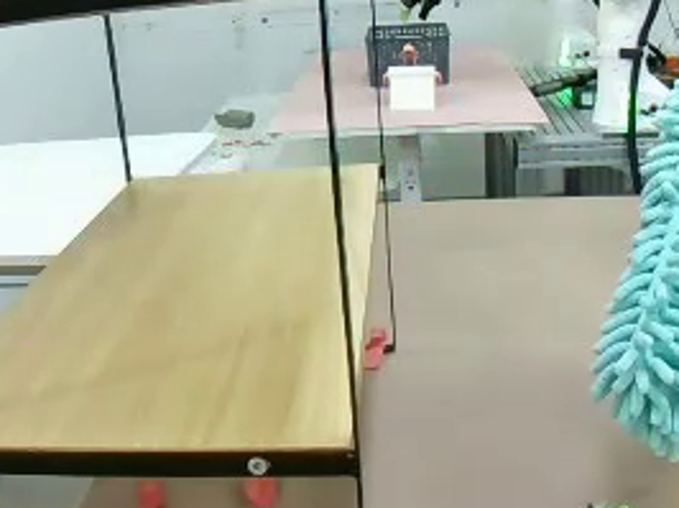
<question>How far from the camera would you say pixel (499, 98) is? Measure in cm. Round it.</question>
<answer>210</answer>
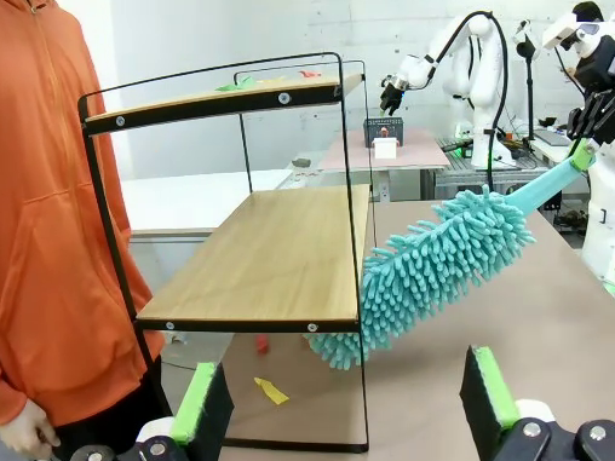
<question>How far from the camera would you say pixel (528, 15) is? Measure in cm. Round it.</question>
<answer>298</answer>
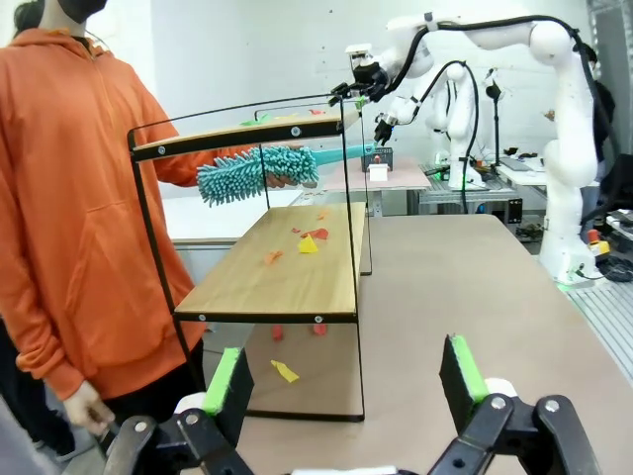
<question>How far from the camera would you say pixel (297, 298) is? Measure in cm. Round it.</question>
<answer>37</answer>
